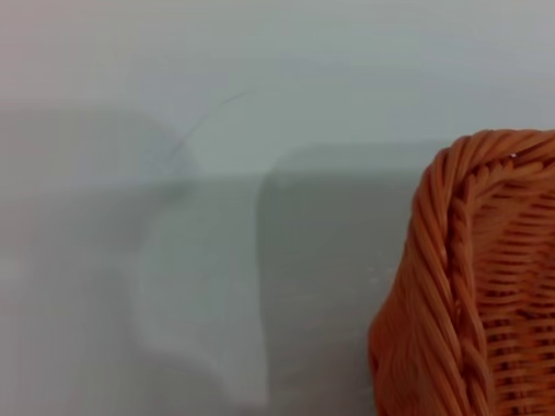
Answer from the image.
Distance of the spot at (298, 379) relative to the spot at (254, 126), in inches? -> Estimated: 3.8 inches.
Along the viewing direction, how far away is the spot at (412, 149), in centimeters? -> It's about 27.8 centimeters away.
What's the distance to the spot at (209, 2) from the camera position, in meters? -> 0.274 meters, roughly.
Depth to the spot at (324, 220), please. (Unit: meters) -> 0.254 meters from the camera.
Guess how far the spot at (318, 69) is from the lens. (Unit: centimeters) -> About 28.1 centimeters.
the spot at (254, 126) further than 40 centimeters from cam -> No
